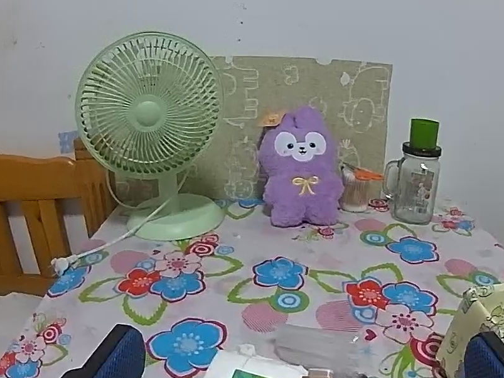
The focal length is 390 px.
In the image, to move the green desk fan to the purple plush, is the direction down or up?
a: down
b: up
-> a
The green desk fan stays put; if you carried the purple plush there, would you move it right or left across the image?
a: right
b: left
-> b
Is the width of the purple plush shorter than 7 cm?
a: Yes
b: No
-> b
